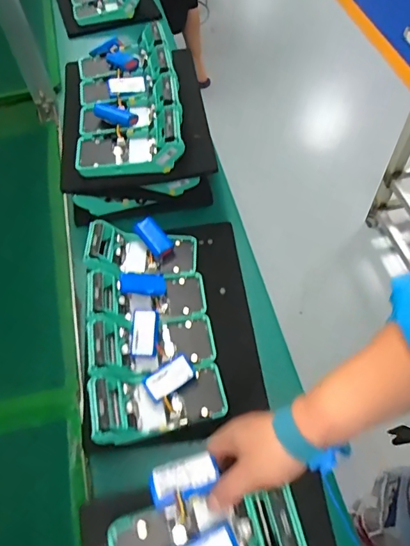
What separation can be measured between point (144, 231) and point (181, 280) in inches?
4.23

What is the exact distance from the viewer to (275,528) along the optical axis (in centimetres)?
37.5

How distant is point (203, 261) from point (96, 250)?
6.85 inches

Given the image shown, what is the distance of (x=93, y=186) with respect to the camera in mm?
694

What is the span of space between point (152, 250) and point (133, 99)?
0.27 metres

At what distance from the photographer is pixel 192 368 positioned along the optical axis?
1.949 ft

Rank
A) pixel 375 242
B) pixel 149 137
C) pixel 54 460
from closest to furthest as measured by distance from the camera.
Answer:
1. pixel 54 460
2. pixel 149 137
3. pixel 375 242

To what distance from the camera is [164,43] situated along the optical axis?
0.77 metres

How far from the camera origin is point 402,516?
554mm

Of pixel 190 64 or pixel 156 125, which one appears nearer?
pixel 156 125

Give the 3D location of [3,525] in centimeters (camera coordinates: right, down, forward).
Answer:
(-23.2, 29.2, 49.6)

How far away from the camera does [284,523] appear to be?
374mm

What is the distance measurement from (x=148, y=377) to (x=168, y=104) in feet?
1.38

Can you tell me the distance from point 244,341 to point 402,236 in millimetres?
1232

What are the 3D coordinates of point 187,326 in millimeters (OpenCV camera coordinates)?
(-25, 78, 633)

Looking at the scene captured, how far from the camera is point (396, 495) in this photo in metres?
0.60

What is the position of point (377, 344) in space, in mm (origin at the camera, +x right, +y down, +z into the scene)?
(149, 62, 374)

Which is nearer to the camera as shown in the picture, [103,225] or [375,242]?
[103,225]

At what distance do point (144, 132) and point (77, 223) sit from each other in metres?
0.20

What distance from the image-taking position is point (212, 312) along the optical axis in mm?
651

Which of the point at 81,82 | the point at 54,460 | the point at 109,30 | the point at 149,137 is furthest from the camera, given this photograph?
the point at 109,30

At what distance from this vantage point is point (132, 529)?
15.73 inches

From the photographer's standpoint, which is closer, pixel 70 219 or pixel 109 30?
pixel 70 219
